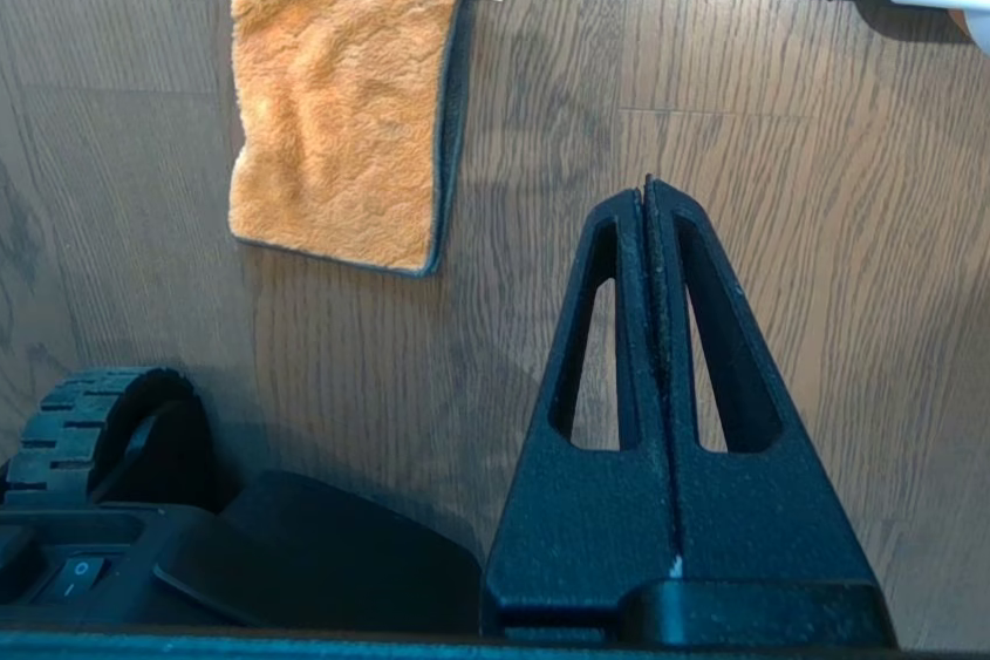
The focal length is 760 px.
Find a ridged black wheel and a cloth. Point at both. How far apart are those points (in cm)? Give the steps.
Ridged black wheel: at (97, 403), depth ≈ 46.1 cm
Cloth: at (348, 11), depth ≈ 44.2 cm
Offset in the image plane ≈ 28.4 cm
Depth offset = 46.1 − 44.2 = 1.9 cm
Straight-line distance = √(offset in the image plane² + depth offset²) = √(28.4² + 1.9²) = 28.5 cm
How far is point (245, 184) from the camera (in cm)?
48.4
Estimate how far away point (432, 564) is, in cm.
54.9
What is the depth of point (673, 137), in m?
0.473
